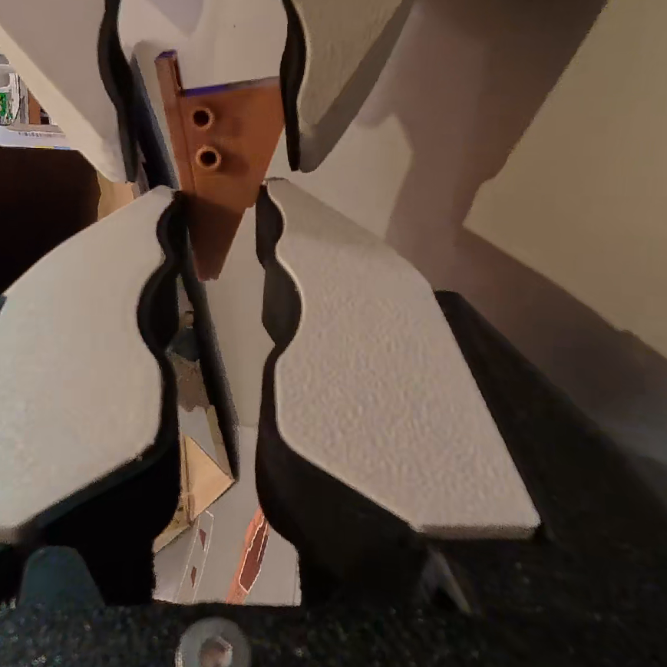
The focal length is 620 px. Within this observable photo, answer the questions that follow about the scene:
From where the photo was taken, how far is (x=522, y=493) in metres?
0.075

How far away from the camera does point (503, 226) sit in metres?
0.136

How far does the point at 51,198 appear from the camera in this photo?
0.413 metres

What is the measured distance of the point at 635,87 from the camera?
11.0cm

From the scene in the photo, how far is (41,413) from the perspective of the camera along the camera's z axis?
2.85 inches

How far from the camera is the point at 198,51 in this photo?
0.820ft

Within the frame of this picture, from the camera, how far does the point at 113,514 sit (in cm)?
7.0

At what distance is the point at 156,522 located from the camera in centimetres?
7.8
